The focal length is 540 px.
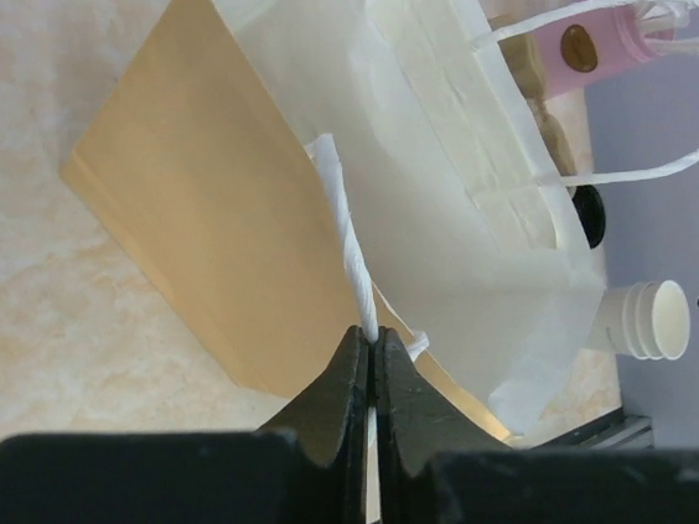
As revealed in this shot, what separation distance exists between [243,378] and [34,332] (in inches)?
5.67

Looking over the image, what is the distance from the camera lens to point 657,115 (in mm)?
762

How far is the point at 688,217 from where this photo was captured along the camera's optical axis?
73.8 cm

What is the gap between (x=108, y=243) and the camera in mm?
393

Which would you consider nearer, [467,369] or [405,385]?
[405,385]

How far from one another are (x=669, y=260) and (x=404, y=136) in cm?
64.3

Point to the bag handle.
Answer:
(351,240)

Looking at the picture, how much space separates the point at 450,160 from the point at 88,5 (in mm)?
299

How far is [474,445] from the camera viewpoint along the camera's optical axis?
0.033 meters

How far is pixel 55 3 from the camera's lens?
1.273 feet

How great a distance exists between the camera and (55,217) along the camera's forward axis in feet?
1.231

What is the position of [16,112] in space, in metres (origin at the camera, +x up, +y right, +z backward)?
(0.101, -0.223, -0.369)

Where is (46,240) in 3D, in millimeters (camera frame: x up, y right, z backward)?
(14, -206, -371)

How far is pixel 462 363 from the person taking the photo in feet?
0.902

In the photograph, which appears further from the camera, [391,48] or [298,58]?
[298,58]

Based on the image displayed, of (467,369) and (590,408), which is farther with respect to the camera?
(590,408)

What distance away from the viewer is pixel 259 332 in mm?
312

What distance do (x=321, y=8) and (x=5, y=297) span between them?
0.890 ft
